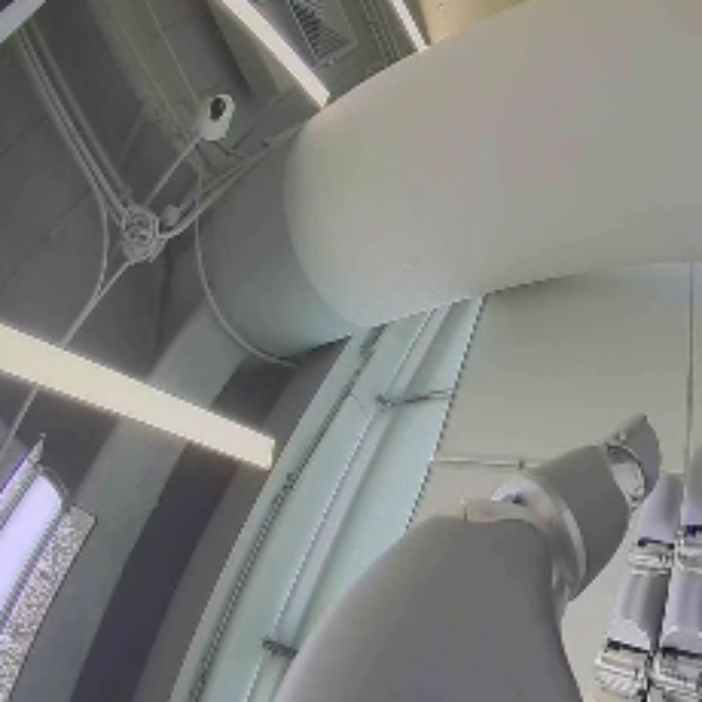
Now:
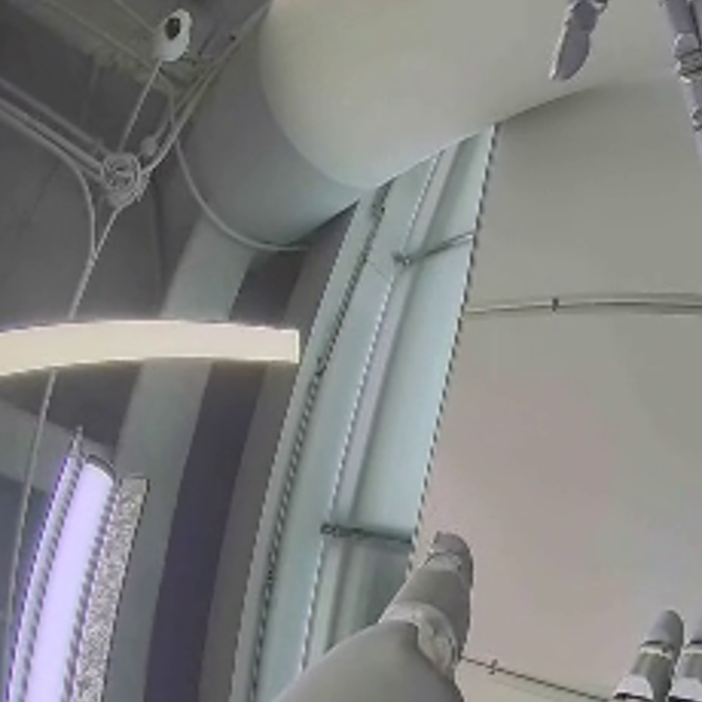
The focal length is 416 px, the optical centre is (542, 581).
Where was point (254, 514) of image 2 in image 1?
[199, 608]
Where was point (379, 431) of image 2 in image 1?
[336, 562]
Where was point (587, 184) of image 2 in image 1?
[561, 360]
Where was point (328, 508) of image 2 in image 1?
[273, 623]
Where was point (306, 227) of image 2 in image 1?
[299, 346]
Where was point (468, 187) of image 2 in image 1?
[452, 350]
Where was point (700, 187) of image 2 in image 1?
[662, 373]
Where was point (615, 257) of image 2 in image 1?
[580, 430]
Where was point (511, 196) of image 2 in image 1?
[490, 361]
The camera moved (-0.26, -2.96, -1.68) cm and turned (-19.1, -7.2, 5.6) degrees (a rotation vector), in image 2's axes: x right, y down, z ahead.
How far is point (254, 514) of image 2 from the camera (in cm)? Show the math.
Same point in image 1: (199, 608)
Lens distortion: too large to triangulate
Depth ~ 136.0 cm
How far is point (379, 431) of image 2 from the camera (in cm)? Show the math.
Same point in image 1: (336, 562)
Lens distortion: too large to triangulate
Depth ~ 169.3 cm
